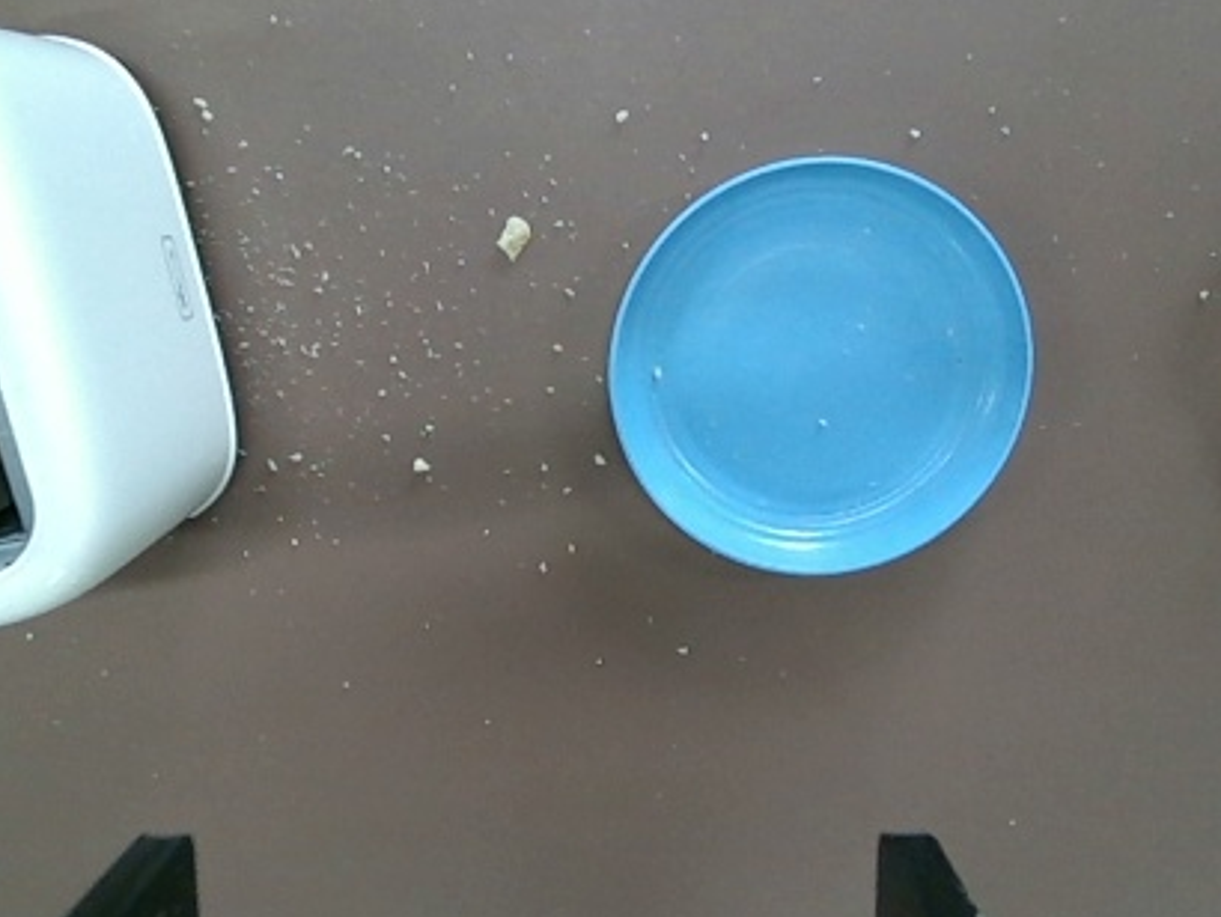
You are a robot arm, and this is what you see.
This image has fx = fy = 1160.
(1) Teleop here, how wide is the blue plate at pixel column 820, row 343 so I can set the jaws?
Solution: 19.6 centimeters
